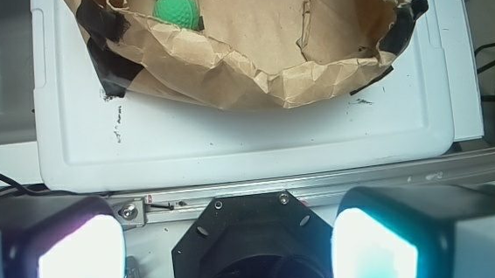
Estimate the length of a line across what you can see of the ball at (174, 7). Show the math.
Real size ≈ 3.9 cm
Edge pixels: (155, 1), (198, 15)
Size in pixels = √((198 − 155)² + (15 − 1)²) = 45 px
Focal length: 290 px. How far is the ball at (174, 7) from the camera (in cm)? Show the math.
Depth = focal length × real size ÷ size in pixels = 290 × 3.9 ÷ 45 = 25.1 cm
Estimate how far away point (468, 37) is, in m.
0.290
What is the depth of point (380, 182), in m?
0.284
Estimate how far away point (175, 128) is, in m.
0.287
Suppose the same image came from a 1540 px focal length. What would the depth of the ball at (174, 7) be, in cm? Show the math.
Depth = focal length × real size ÷ size in pixels = 1540 × 3.9 ÷ 45 = 133.5 cm
